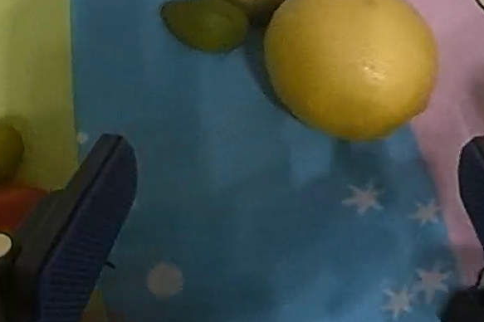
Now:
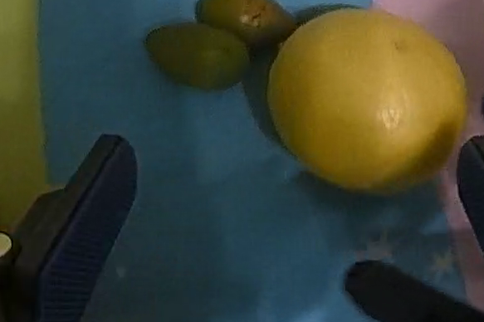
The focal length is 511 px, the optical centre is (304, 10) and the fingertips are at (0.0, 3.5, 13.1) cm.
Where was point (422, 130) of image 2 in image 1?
[400, 85]
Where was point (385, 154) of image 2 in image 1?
[363, 99]
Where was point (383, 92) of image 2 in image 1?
[365, 52]
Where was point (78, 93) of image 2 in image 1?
[102, 55]
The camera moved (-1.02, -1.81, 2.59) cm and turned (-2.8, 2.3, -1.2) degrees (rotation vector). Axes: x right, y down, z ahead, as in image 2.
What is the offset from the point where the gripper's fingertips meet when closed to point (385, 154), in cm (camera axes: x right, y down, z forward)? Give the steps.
In image 1: (363, 99)
Lens distortion: small
With the camera's turn undone = (363, 99) rotated by (2.8, -2.3, 1.2) degrees = (340, 74)
Shift in y = 74 - 154 = -80 px
Pixels from centre = 74 - 10 = 64 px
Depth = (focal length * move down - pixels from centre * move ahead) / shift = (511 * (-1.81) - 64 * 2.59) / (-80) = (-924.91 - 165.76) / (-80) = -1090.67 / (-80) = 13.6 cm
Right of the camera: about 2.2 cm
Down from the camera: about 4.0 cm
From the fingertips = (right, down, depth) - fingertips = (2.2, 4.0, 13.6) - (0.0, 3.5, 13.1) = (2.2, 0.5, 0.5) cm
Between the fingers? maybe
